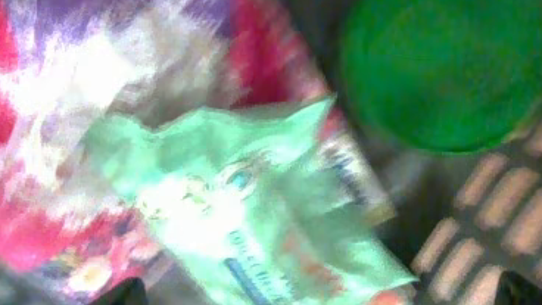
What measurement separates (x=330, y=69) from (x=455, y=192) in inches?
3.32

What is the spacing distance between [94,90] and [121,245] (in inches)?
2.47

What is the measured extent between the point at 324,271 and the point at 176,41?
0.296ft

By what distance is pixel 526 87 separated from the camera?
14.2 centimetres

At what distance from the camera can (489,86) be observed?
0.14m

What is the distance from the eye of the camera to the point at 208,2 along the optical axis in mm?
155

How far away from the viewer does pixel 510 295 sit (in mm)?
86

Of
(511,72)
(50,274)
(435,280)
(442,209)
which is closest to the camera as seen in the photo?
(511,72)

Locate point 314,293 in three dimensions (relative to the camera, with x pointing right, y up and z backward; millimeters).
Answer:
(15, -48, -164)

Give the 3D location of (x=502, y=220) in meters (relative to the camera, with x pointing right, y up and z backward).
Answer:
(0.092, -0.027, -0.181)

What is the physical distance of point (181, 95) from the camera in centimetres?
16.0

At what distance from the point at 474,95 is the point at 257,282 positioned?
0.303ft

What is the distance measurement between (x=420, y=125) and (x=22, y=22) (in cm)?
12.1

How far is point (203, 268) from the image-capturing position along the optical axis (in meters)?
0.16

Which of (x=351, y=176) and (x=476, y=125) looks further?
(x=351, y=176)

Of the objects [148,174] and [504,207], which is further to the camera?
[504,207]

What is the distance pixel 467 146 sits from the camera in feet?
0.49

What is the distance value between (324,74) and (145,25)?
102 mm

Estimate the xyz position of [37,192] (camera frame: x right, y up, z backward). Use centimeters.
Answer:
(-7.4, -1.3, -16.3)

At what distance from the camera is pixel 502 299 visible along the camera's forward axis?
0.291 ft

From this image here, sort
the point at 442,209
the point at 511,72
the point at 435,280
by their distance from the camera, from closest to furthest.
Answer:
the point at 511,72 < the point at 435,280 < the point at 442,209

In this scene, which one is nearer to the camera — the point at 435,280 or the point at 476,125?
the point at 476,125

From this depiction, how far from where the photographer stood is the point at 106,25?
14.7 cm
